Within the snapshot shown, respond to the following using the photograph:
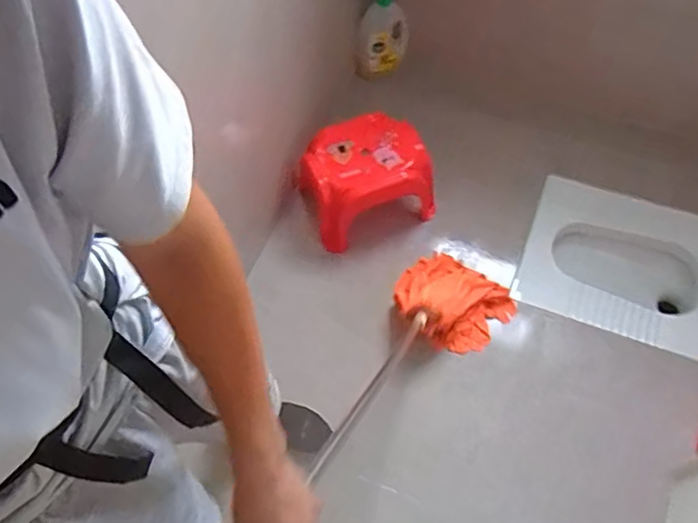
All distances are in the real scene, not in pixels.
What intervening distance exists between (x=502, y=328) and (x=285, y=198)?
0.963 m

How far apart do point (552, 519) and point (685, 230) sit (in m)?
0.930

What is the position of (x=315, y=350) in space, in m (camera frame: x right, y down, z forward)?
(-0.088, 0.238, 1.572)

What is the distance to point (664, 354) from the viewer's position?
4.881 feet

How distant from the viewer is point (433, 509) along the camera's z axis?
4.470ft

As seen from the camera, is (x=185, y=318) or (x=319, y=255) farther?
(x=319, y=255)

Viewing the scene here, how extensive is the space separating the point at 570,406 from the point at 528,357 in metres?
0.154

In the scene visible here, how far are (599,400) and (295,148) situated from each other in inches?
51.65

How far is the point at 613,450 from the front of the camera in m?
1.358

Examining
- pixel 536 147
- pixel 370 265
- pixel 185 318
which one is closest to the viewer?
pixel 185 318

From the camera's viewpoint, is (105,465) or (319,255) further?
(319,255)

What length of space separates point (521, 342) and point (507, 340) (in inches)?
1.62

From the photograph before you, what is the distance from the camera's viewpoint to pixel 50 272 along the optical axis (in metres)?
0.320

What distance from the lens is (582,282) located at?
68.70 inches

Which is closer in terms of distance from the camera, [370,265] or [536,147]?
[370,265]

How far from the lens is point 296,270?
1.698m

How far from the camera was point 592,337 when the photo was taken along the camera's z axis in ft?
5.058

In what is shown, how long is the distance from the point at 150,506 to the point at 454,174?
184.3 centimetres

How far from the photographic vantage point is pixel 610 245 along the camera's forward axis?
1776mm

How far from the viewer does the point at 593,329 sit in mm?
1560

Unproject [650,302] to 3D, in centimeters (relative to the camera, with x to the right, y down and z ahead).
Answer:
(86.6, 11.8, 168.9)

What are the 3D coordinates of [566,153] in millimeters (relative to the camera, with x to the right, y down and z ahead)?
(791, -394, 2153)

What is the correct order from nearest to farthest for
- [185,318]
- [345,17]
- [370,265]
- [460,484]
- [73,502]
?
[185,318] → [73,502] → [460,484] → [370,265] → [345,17]
